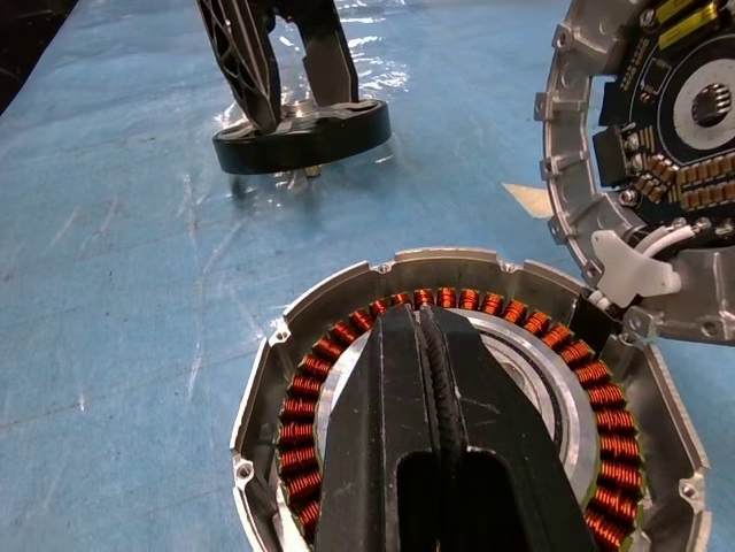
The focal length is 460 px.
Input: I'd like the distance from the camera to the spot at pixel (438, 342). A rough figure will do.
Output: Maybe 8 centimeters.
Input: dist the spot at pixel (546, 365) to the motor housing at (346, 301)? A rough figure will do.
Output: 6 centimeters
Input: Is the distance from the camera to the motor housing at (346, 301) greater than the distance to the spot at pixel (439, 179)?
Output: no
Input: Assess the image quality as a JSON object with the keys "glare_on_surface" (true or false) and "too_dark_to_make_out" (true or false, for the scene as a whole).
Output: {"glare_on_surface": true, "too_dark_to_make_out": false}
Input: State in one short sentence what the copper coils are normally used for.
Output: They carry electric current to create the magnetic field that turns a motor.
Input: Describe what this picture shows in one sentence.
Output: A black gripper reaches over an opened electric motor with copper windings on a blue work surface, while another black gripper holds a round black part and a metal housing with a circuit board sits to the right.
